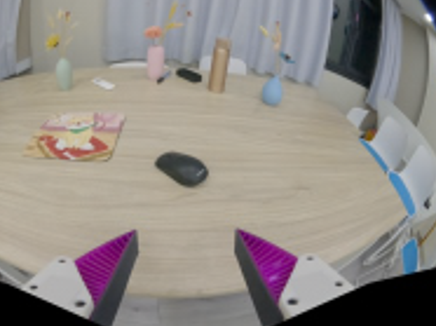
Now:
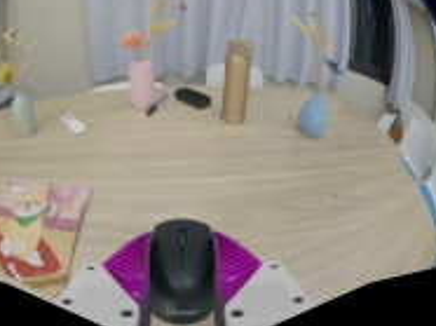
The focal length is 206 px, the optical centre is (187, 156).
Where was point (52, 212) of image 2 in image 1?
[99, 125]
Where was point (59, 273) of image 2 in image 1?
[108, 150]
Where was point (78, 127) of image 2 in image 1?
[108, 86]
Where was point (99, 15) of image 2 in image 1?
[118, 7]
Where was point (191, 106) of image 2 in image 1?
[187, 80]
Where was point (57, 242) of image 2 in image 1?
[105, 137]
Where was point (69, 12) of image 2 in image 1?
[91, 1]
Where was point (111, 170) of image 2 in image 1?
[137, 107]
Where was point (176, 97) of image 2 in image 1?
[178, 74]
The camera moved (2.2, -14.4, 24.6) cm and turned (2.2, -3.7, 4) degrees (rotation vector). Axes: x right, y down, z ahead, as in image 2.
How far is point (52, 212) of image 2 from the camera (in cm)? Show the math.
Same point in image 1: (99, 125)
Lens distortion: too large to triangulate
Depth by eye: about 28.3 cm
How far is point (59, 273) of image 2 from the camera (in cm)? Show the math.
Same point in image 1: (108, 150)
Lens distortion: too large to triangulate
Depth by eye: about 20.1 cm
